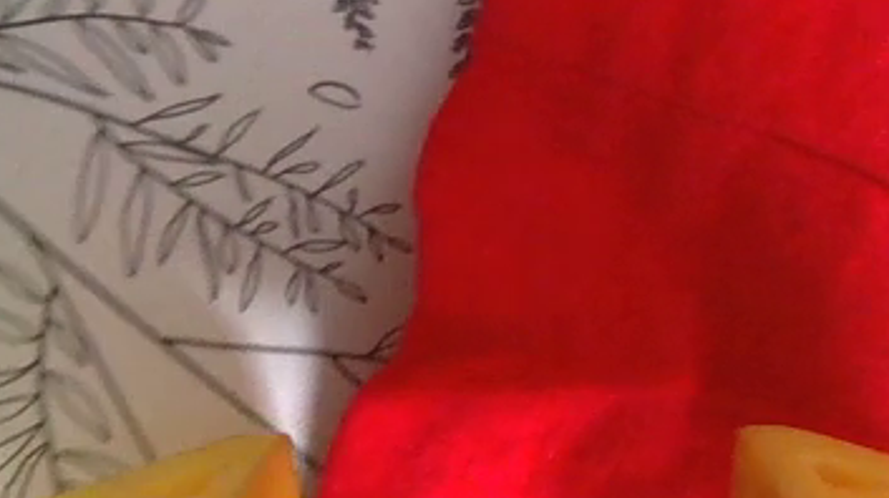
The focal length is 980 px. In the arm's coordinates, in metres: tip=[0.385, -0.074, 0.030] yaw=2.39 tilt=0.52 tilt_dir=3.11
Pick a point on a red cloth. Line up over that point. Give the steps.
Red cloth: at (867, 119)
Spot straight below the gripper: (498, 454)
Offset right in the image ≈ 0.036 m
Offset up in the image ≈ 0.033 m
Image right, in the arm's axes = (cos(yaw), sin(yaw)) = (cos(2.39), sin(2.39)) = (-0.731, 0.683)
Image up, in the arm's axes = (-sin(yaw), cos(yaw)) = (-0.683, -0.731)
Move = offset right × image right + offset up × image up = 0.036 × (-0.731, 0.683) + 0.033 × (-0.683, -0.731) = (-0.049, 0.000) m
New position = tip + move = (0.385, -0.074) + (-0.049, 0.000) = (0.336, -0.074) m
Length of the move = √((-0.049)² + 0.000²) = 0.049 m
Lined up before moving (within 0.02 m)? 0.049 ≥ 0.02, so no
